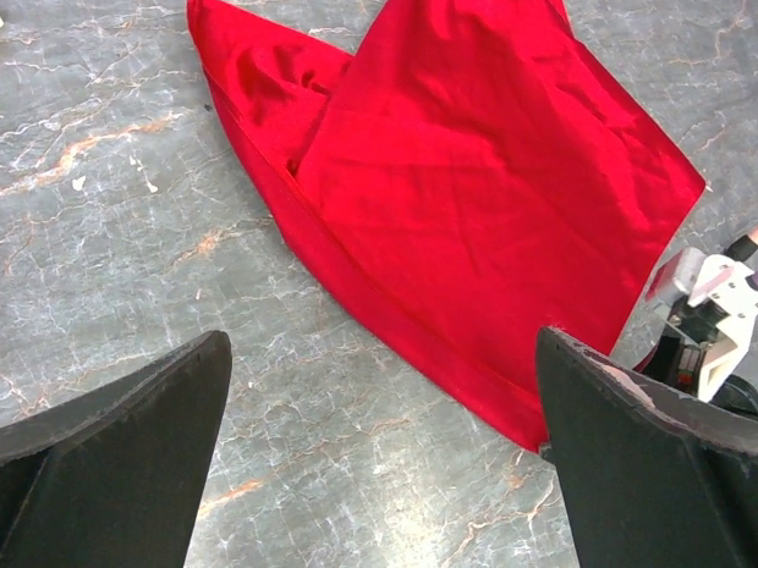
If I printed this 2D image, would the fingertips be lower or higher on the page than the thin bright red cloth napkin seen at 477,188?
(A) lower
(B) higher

(A) lower

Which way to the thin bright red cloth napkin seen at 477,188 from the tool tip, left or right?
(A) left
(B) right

(B) right

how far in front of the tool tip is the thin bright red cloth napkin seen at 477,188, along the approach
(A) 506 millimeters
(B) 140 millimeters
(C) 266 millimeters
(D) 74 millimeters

(C) 266 millimeters

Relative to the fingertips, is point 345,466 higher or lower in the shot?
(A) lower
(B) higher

(A) lower

